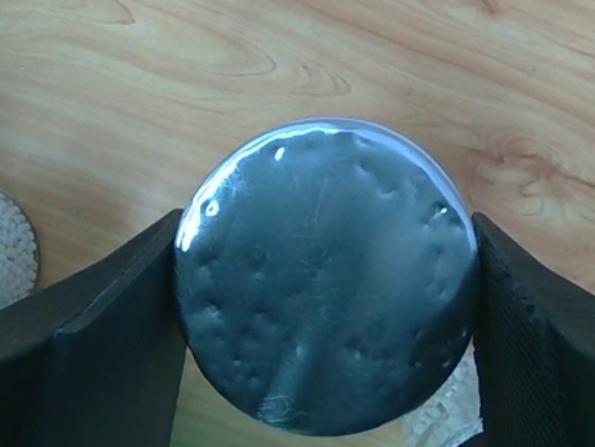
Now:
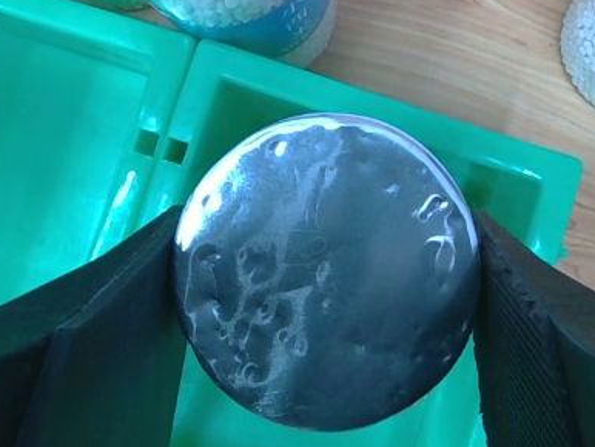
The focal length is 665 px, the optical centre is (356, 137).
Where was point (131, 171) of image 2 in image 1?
out of view
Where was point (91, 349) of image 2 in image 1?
on the gripper
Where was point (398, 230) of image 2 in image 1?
moved
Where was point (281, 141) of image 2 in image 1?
moved
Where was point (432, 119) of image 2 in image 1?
out of view
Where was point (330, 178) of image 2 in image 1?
moved
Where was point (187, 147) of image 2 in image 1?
out of view
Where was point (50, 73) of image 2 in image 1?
out of view
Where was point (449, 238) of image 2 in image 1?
moved
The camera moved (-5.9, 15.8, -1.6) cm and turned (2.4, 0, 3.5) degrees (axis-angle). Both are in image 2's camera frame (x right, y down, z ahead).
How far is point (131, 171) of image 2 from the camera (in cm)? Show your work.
Same point in image 1: out of view, so can't triangulate
Depth by eye ≈ 19.7 cm
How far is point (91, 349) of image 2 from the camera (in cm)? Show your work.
Same point in image 1: it moves with the camera, so can't triangulate
Depth by eye ≈ 8.9 cm
